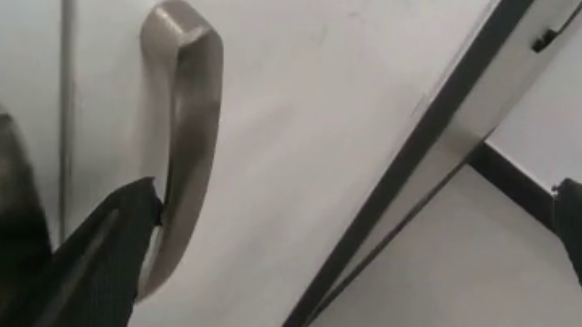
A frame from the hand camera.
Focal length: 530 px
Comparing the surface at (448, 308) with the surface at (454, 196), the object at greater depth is the surface at (454, 196).
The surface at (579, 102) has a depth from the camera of 1.170 m.
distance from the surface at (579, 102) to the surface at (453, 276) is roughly 0.486 m
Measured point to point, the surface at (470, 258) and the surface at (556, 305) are 0.251 m apart.
